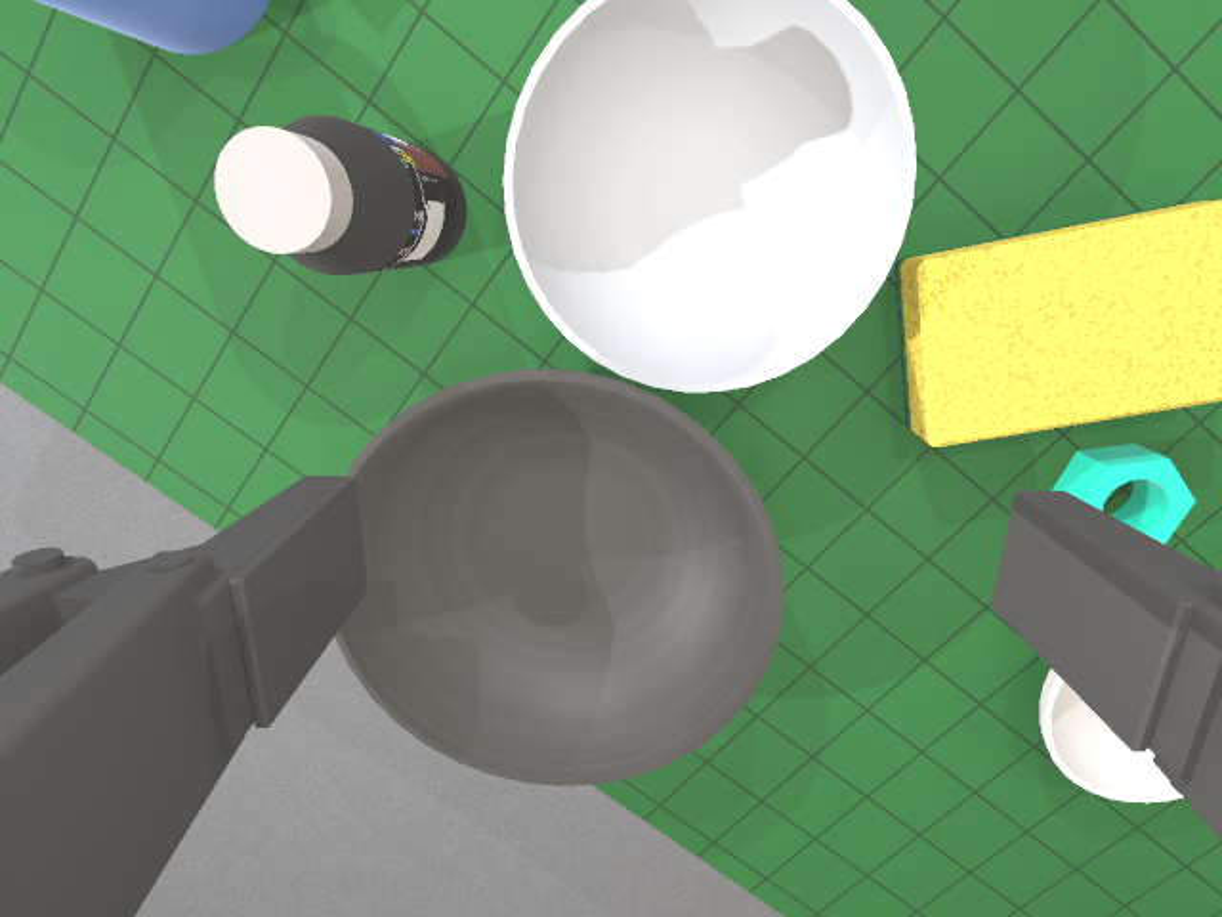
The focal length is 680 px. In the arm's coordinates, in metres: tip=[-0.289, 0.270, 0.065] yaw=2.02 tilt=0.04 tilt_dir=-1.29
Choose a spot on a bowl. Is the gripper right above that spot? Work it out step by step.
Bowl: at (709, 184)
Going straight down, the gripper lands at: (667, 384)
Offset right in the picture ≈ 0.014 m
Offset up in the picture ≈ 0.068 m
Picture right, in the arm's axes = (cos(yaw), sin(yaw)) = (cos(2.02), sin(2.02)) = (-0.434, 0.901)
Picture up, in the arm's axes = (-sin(yaw), cos(yaw)) = (-0.901, -0.434)
Move = offset right × picture right + offset up × picture up = 0.014 × (-0.434, 0.901) + 0.068 × (-0.901, -0.434) = (-0.067, -0.017) m
Goal = tip + move = (-0.289, 0.270) + (-0.067, -0.017) = (-0.356, 0.253) m
Length of the move = √((-0.067)² + (-0.017)²) = 0.069 m
Lined up (within 0.02 m)? 0.069 ≥ 0.02, so no
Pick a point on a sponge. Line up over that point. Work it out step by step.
Sponge: at (1062, 325)
Going straight down, the gripper lands at: (667, 384)
Offset right in the picture ≈ 0.139 m
Offset up in the picture ≈ 0.022 m
Picture right, in the arm's axes = (cos(yaw), sin(yaw)) = (cos(2.02), sin(2.02)) = (-0.434, 0.901)
Picture up, in the arm's axes = (-sin(yaw), cos(yaw)) = (-0.901, -0.434)
Move = offset right × picture right + offset up × picture up = 0.139 × (-0.434, 0.901) + 0.022 × (-0.901, -0.434) = (-0.080, 0.116) m
Goal = tip + move = (-0.289, 0.270) + (-0.080, 0.116) = (-0.369, 0.386) m
Length of the move = √((-0.080)² + 0.116²) = 0.141 m
Lined up to begin with (within 0.02 m)? 0.141 ≥ 0.02, so no
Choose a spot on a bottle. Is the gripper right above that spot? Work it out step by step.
Bottle: at (338, 197)
Going straight down, the gripper lands at: (667, 384)
Offset right in the picture ≈ -0.088 m
Offset up in the picture ≈ 0.057 m
Picture right, in the arm's axes = (cos(yaw), sin(yaw)) = (cos(2.02), sin(2.02)) = (-0.434, 0.901)
Picture up, in the arm's axes = (-sin(yaw), cos(yaw)) = (-0.901, -0.434)
Move = offset right × picture right + offset up × picture up = -0.088 × (-0.434, 0.901) + 0.057 × (-0.901, -0.434) = (-0.013, -0.104) m
Goal = tip + move = (-0.289, 0.270) + (-0.013, -0.104) = (-0.302, 0.166) m
Length of the move = √((-0.013)² + (-0.104)²) = 0.105 m
Lined up (within 0.02 m)? 0.105 ≥ 0.02, so no
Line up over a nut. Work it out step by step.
Nut: at (1146, 499)
Going straight down, the gripper lands at: (667, 384)
Offset right in the picture ≈ 0.198 m
Offset up in the picture ≈ -0.049 m
Picture right, in the arm's axes = (cos(yaw), sin(yaw)) = (cos(2.02), sin(2.02)) = (-0.434, 0.901)
Picture up, in the arm's axes = (-sin(yaw), cos(yaw)) = (-0.901, -0.434)
Move = offset right × picture right + offset up × picture up = 0.198 × (-0.434, 0.901) + (-0.049) × (-0.901, -0.434) = (-0.042, 0.200) m
Goal = tip + move = (-0.289, 0.270) + (-0.042, 0.200) = (-0.331, 0.470) m
Length of the move = √((-0.042)² + 0.200²) = 0.204 m
Lined up to begin with (within 0.02 m)? 0.204 ≥ 0.02, so no
